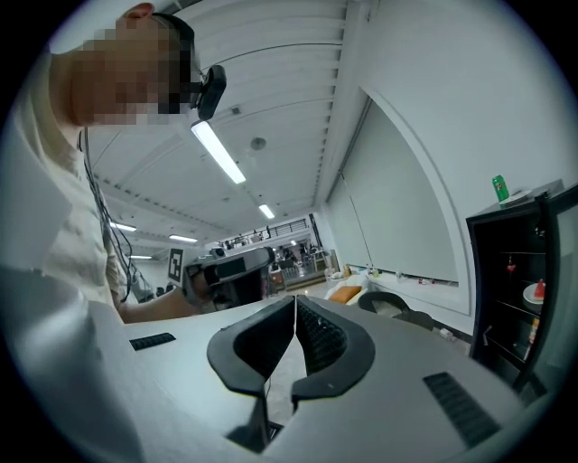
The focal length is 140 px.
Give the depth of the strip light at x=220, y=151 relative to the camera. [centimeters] It's about 137.6cm away.
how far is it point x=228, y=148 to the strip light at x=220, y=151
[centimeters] Roughly 47.5cm in a straight line.
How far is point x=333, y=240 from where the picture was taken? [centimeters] The depth is 424.5cm.
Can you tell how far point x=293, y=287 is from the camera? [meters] Looks like 4.526m.
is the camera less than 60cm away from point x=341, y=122 no
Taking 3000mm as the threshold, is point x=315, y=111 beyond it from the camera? no
